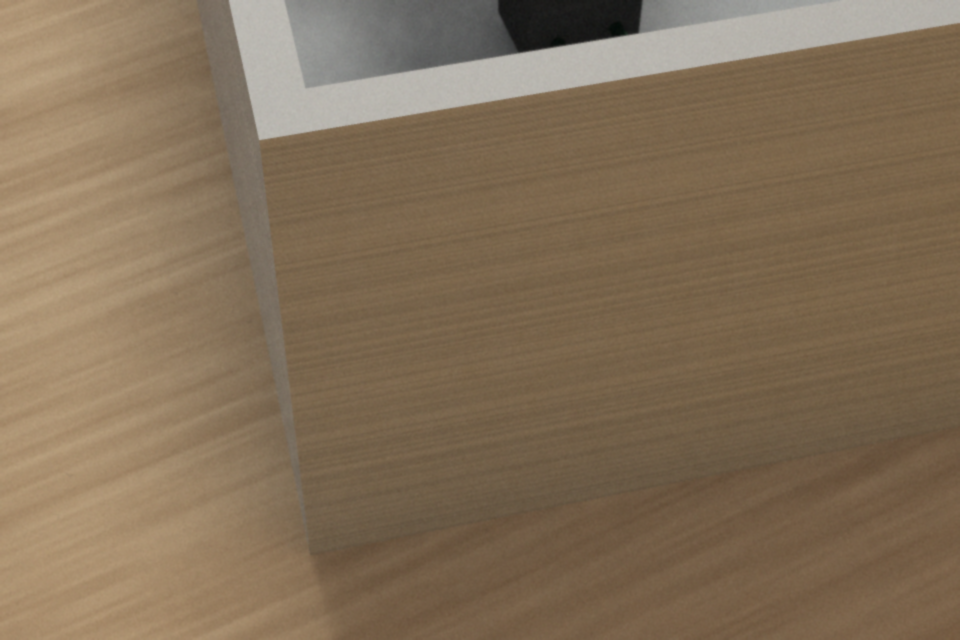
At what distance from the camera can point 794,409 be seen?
508 millimetres

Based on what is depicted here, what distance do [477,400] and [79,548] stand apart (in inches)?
4.74

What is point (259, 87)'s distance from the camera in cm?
38.0

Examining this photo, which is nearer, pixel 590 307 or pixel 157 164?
pixel 590 307

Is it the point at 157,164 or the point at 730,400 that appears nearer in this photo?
the point at 730,400

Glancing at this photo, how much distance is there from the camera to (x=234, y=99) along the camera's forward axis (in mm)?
459

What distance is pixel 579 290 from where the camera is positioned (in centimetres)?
44.0

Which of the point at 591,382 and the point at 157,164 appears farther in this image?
the point at 157,164

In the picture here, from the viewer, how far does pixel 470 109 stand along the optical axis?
0.38 metres

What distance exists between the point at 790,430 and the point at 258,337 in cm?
15.0

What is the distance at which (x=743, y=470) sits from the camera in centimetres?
52.9

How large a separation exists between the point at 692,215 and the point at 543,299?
39 mm

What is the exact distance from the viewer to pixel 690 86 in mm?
389

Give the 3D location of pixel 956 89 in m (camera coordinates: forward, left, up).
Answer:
(0.410, -0.100, 0.048)

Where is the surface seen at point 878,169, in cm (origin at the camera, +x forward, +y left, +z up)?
(42.8, -8.7, 3.3)

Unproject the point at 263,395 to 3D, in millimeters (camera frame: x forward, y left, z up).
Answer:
(540, 60, -21)

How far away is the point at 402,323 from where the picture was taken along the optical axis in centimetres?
43.4

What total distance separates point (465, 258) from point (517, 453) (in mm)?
89

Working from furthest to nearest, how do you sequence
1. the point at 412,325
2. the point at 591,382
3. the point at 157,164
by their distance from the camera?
1. the point at 157,164
2. the point at 591,382
3. the point at 412,325

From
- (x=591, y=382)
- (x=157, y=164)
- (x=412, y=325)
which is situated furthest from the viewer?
(x=157, y=164)

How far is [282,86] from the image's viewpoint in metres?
0.38

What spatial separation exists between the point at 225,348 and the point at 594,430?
116 millimetres

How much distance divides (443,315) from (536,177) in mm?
48
